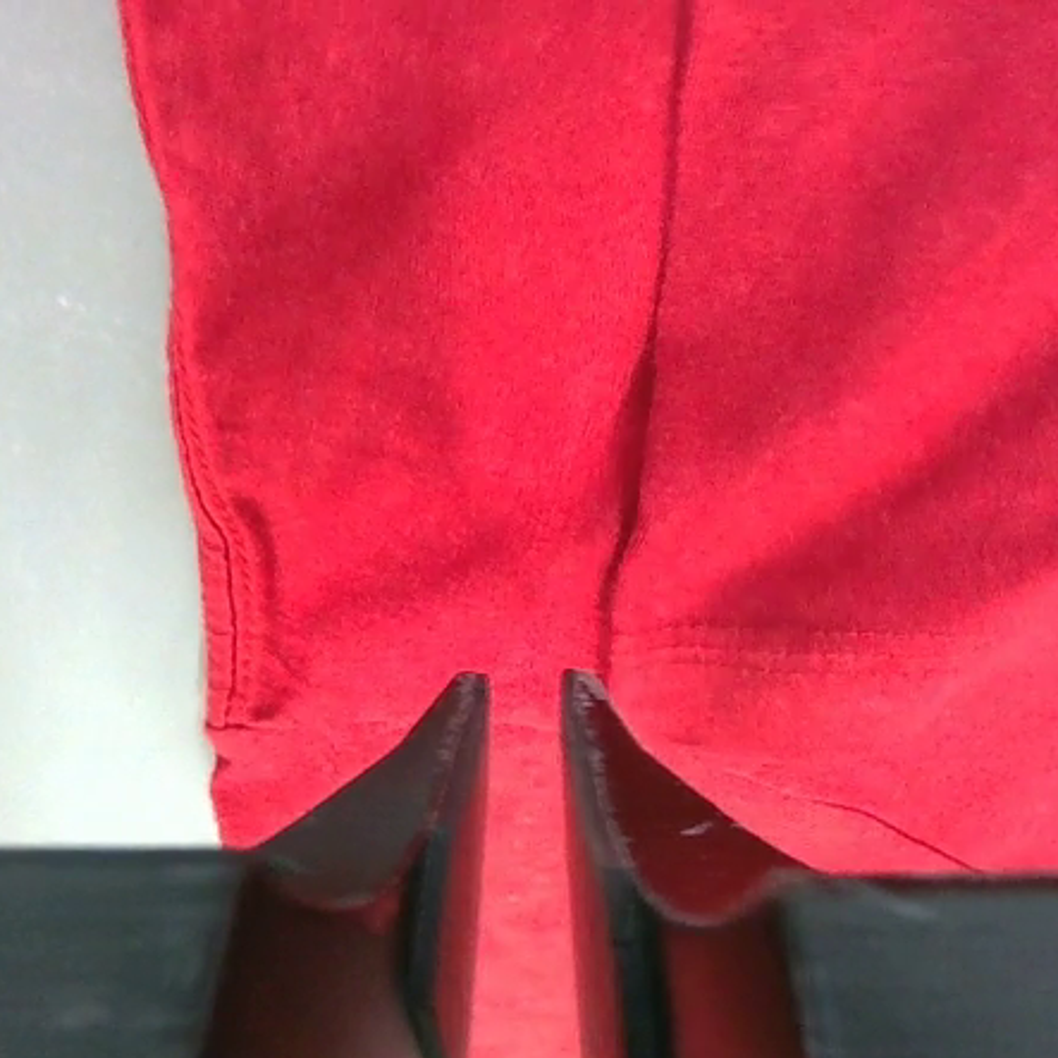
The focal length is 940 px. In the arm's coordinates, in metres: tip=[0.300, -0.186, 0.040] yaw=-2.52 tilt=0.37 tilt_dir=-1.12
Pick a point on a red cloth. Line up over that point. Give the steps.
Red cloth: at (782, 364)
Where the gripper would land: (514, 614)
Gap right in the picture ~ 0.042 m
Gap up in the picture ~ 0.047 m
Picture right, in the arm's axes = (cos(yaw), sin(yaw)) = (cos(-2.52), sin(-2.52)) = (-0.813, -0.582)
Picture up, in the arm's axes = (-sin(yaw), cos(yaw)) = (0.582, -0.813)
Move = gap right * picture right + gap up * picture up = 0.042 * (-0.813, -0.582) + 0.047 * (0.582, -0.813) = (-0.007, -0.063) m
Goal = tip + move = (0.300, -0.186) + (-0.007, -0.063) = (0.293, -0.249) m
Length of the move = sqrt((-0.007)**2 + (-0.063)**2) = 0.063 m
Already lined up (within 0.02 m)? 0.063 >= 0.02, so no
